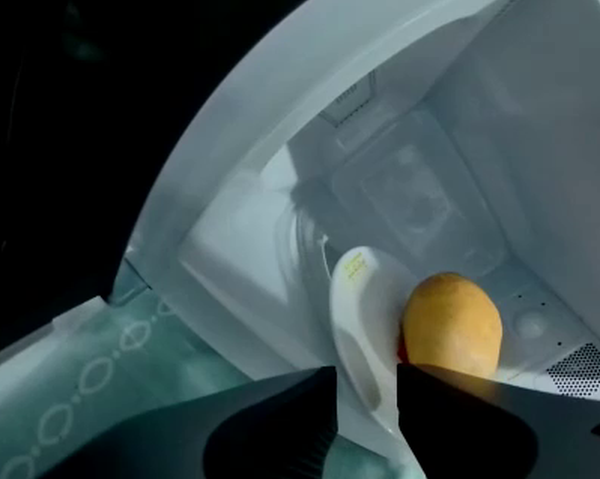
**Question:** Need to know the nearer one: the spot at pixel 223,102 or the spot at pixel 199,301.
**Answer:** The spot at pixel 223,102 is in front.

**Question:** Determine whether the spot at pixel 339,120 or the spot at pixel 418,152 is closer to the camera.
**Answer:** It's the spot at pixel 339,120.

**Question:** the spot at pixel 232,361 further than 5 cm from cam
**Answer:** Yes

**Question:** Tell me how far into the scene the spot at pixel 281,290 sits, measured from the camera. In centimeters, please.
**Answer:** It's about 12.0 cm away.

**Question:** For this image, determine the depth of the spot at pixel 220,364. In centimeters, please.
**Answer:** Maybe 12.5 cm.

